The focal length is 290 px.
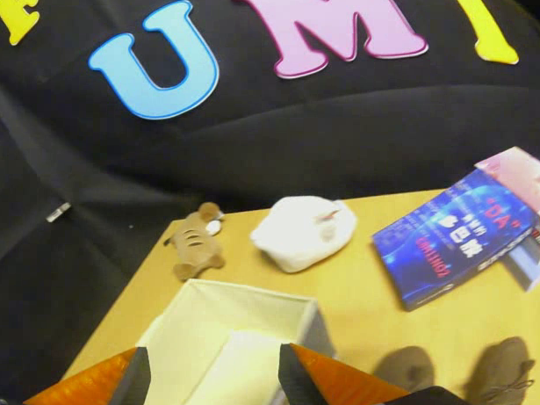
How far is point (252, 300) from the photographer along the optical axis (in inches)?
13.33

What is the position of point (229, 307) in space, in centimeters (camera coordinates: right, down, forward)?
(-5.4, 17.1, 38.5)

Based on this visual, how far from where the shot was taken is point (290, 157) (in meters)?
0.72

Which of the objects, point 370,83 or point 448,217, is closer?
point 448,217

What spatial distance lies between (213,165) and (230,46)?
0.37 metres

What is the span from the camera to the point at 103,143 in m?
0.77

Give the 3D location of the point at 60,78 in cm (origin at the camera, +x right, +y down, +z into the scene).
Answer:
(-58.3, -45.5, 61.1)

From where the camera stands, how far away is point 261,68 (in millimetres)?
577

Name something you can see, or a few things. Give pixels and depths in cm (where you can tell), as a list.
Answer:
- shoes (500,372)
- open storage box (230,364): 38.4 cm

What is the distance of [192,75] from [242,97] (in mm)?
133

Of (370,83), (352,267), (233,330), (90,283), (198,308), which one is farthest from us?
(90,283)

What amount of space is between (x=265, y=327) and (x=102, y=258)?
2.770ft

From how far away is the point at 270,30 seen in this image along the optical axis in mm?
513

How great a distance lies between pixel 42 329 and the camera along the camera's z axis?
65.5 cm

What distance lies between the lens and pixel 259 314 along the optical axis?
14.16 inches

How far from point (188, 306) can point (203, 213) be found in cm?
40.8

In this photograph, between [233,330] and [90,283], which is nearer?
[233,330]

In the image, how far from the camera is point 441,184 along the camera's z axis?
680 mm
